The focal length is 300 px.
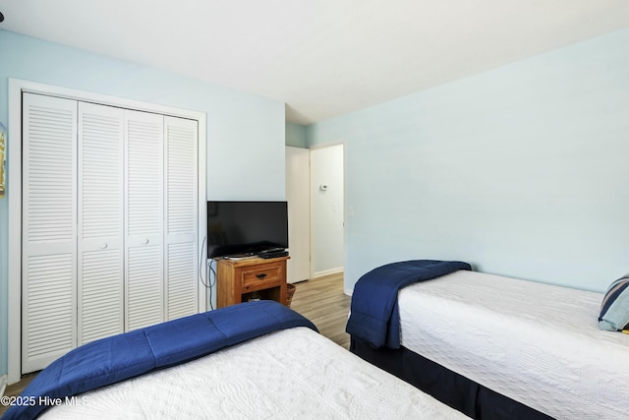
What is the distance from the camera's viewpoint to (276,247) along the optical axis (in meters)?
3.18

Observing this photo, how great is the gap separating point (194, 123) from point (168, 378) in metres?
2.43

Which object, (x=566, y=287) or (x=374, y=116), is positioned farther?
(x=374, y=116)

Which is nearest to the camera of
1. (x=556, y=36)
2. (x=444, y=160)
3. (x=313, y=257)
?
(x=556, y=36)

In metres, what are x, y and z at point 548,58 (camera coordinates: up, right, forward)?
(1.20, 1.86, 2.38)

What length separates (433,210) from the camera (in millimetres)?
3150

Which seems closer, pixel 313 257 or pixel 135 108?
pixel 135 108

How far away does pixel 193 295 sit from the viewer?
9.64ft

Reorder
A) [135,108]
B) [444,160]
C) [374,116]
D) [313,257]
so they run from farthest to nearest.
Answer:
[313,257]
[374,116]
[444,160]
[135,108]

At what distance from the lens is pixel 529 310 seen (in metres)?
1.75

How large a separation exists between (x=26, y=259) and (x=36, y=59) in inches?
57.2

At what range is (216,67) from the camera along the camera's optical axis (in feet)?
8.66

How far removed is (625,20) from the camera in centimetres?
197

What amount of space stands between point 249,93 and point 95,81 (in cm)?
136

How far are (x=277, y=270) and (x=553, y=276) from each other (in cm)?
234

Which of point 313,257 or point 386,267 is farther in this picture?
point 313,257

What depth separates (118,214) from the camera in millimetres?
2527

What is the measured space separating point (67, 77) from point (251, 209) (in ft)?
5.77

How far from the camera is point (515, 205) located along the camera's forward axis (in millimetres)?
2588

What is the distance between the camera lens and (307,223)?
4672 millimetres

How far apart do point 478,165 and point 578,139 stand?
0.73 metres

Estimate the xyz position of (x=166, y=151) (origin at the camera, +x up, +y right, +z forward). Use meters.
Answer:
(0.53, -1.36, 2.76)

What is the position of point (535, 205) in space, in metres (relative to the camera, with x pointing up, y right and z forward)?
(0.04, 1.83, 2.48)
